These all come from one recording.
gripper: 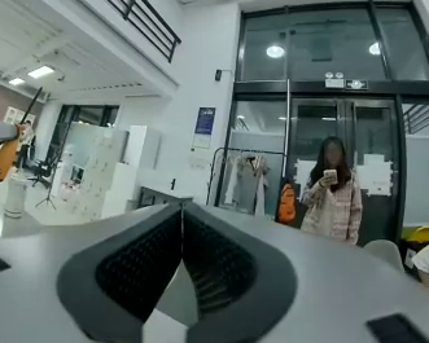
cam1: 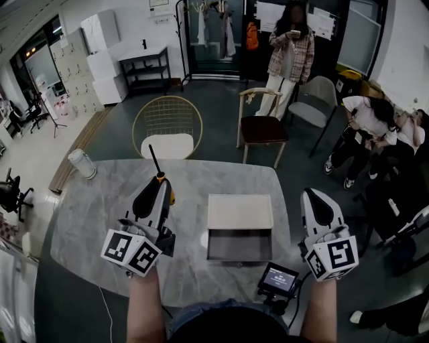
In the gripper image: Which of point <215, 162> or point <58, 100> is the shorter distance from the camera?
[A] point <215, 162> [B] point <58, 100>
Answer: A
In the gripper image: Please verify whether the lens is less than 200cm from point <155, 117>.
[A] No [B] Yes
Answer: A
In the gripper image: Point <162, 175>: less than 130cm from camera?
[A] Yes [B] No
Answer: B
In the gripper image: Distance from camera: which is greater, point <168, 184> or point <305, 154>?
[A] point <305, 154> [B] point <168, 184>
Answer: B
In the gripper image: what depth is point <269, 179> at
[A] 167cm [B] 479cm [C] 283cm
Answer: C
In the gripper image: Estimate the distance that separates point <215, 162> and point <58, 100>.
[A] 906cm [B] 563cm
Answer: B
